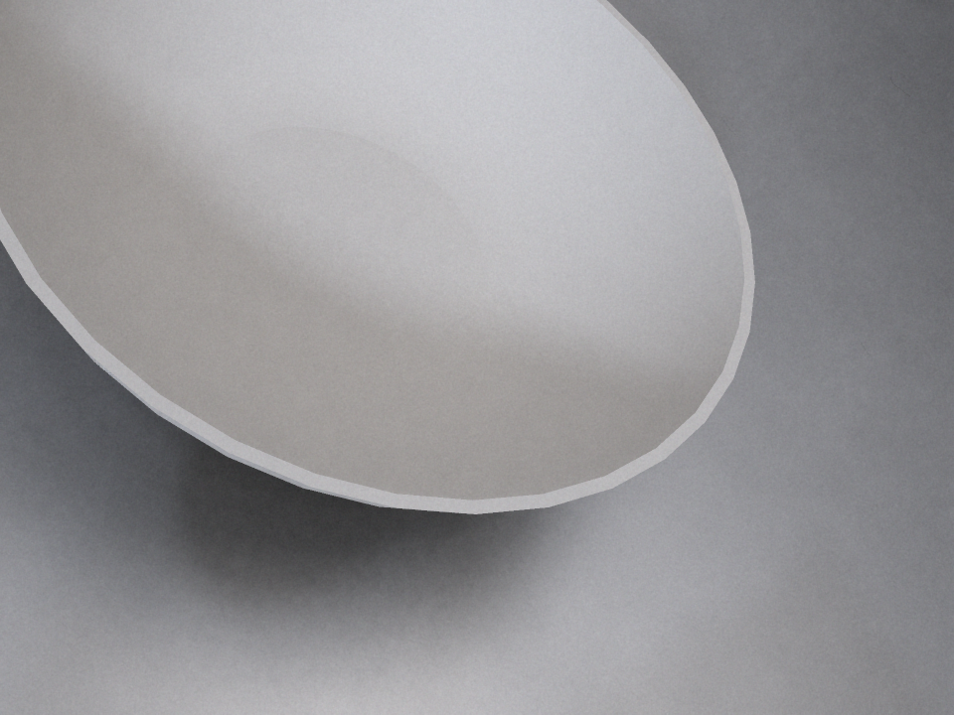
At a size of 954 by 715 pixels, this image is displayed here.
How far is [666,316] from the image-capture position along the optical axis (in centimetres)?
32.7

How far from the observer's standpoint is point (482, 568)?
0.301 meters

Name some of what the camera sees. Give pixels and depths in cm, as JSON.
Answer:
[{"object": "bowl", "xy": [381, 235], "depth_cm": 33.8}]

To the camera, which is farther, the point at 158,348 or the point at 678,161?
the point at 678,161

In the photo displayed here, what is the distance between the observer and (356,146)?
351 millimetres

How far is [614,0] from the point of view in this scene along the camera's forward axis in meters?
0.441

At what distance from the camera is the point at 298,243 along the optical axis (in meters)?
0.325

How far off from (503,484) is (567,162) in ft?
0.382

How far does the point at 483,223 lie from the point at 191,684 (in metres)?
0.151

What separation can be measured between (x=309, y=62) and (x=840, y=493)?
0.615 ft

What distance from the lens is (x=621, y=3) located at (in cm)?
44.2

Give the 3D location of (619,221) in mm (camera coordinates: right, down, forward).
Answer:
(38, -37, 349)

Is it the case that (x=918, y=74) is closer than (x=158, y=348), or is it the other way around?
(x=158, y=348)

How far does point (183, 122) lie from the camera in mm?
330

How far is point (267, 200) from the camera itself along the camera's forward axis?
329 mm

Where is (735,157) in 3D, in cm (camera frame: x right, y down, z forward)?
(8.4, -6.5, 42.1)

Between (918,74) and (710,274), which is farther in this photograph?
(918,74)

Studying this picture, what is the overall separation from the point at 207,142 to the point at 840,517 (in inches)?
7.71
